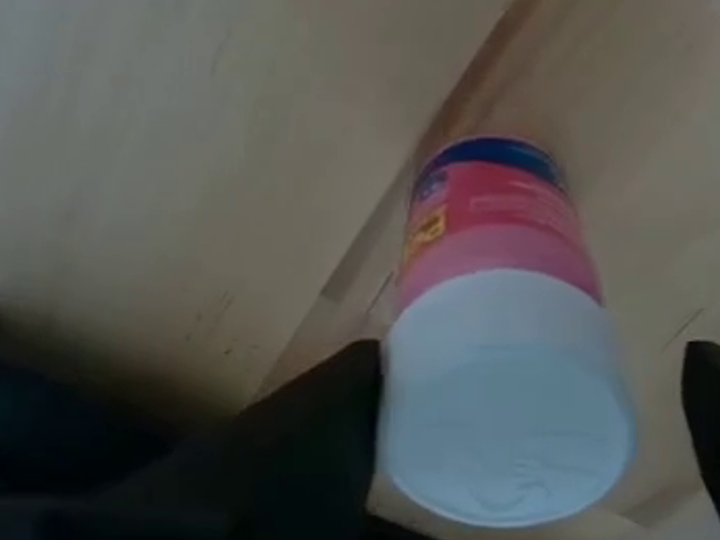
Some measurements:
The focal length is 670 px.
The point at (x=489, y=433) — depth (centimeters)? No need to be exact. roughly 9 centimeters
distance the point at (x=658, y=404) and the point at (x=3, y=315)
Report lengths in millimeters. roughly 186 millimeters
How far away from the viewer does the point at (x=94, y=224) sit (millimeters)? roughly 178 millimeters
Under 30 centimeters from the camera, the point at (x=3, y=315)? yep
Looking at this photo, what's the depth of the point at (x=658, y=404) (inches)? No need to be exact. roughly 7 inches
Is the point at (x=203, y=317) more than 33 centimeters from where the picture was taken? nope
